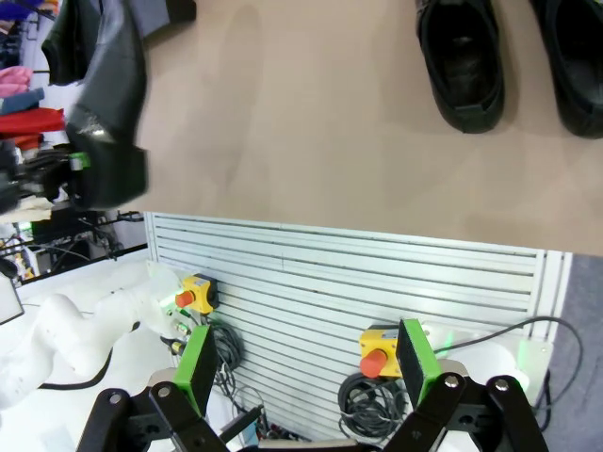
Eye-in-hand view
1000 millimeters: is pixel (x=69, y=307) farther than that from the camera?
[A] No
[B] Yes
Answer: [A]
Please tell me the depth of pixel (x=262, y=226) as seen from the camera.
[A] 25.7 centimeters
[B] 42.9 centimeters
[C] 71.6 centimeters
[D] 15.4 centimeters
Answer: [C]
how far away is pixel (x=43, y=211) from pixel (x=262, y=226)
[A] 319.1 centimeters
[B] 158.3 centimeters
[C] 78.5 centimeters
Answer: [B]
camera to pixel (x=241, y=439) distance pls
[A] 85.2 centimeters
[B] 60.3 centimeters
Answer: [A]
